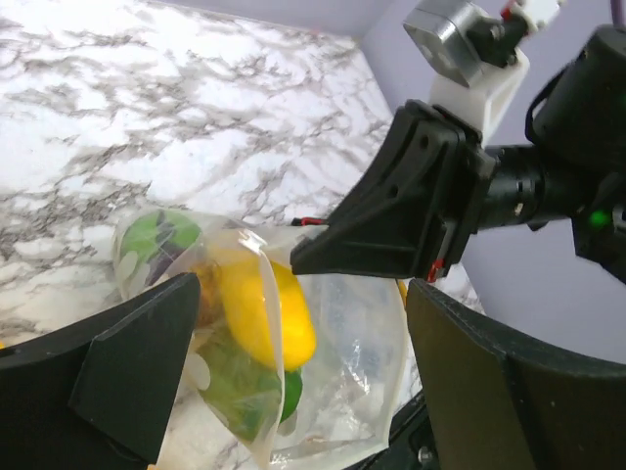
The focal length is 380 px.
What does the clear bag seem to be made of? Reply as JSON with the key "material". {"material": "plastic"}
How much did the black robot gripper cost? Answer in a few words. Can't tell from the photo.
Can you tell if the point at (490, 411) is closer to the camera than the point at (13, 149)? Yes.
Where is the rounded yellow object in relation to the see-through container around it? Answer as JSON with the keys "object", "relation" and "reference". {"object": "rounded yellow object", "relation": "in", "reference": "clear bag"}
